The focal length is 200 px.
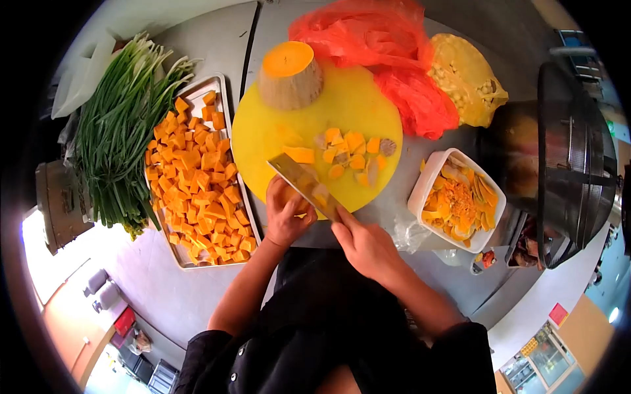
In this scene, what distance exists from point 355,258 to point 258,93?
1.348 ft

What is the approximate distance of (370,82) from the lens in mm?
421

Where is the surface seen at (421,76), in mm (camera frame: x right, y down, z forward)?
(216, -321, 373)

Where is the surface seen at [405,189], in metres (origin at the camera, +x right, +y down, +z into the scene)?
(0.207, -0.057, 0.540)

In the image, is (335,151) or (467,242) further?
(467,242)

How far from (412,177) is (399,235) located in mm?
170

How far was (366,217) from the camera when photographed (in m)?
0.564

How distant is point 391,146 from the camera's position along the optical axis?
0.457 metres

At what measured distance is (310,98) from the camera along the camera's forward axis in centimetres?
40.0

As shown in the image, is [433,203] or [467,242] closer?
[433,203]

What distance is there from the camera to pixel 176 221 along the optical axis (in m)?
0.488

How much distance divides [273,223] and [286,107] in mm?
259

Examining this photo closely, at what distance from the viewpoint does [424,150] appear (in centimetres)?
57.8

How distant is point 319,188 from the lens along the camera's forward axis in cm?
38.2

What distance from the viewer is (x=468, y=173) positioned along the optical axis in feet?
1.527

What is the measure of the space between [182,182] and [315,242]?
0.420 metres

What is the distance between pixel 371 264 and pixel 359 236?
0.048 m

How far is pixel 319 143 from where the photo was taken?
0.447m

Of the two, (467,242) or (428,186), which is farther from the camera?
(467,242)

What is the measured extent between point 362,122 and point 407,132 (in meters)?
0.120

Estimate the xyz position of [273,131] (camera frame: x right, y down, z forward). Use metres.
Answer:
(-0.134, -0.184, 0.435)
